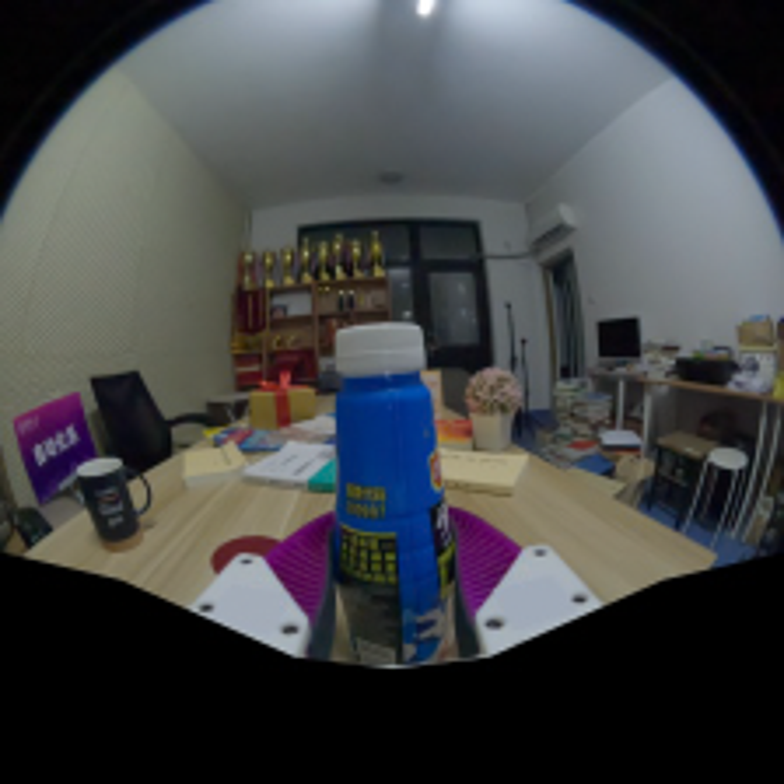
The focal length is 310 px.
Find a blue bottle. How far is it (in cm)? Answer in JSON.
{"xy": [393, 544], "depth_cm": 9.4}
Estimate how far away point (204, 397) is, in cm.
254.0
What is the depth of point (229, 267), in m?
2.911
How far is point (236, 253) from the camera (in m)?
3.049
